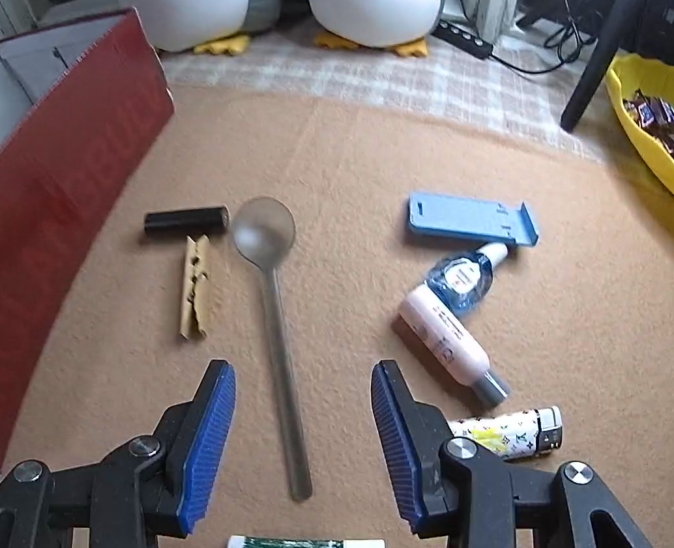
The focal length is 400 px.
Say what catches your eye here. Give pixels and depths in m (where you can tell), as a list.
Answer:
- pink bottle [450, 342]: 0.186 m
- clear spoon [274, 283]
- light-blue stand [472, 219]: 0.226 m
- table [365, 153]: 0.266 m

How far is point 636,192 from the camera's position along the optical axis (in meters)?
0.253

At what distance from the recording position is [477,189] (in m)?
0.251

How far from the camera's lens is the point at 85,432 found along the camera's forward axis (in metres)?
0.180

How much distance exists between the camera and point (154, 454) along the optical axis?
0.071 meters

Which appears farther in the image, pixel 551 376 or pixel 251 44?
pixel 251 44

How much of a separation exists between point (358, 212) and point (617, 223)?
19.1 centimetres

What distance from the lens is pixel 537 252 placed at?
22.9 cm

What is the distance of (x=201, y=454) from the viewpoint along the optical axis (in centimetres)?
7.7

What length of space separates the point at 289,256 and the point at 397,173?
91mm

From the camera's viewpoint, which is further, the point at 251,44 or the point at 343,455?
the point at 251,44

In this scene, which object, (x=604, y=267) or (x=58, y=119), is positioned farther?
(x=604, y=267)

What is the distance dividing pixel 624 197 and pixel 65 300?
1.326 ft

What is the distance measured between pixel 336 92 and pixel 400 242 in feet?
0.483

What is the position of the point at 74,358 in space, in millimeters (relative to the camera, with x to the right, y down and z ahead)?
(-154, 51, 199)

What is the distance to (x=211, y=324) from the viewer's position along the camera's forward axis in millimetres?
211

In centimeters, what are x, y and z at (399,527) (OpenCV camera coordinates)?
(3.2, 11.9, 16.2)

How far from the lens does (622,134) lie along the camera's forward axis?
0.934 feet
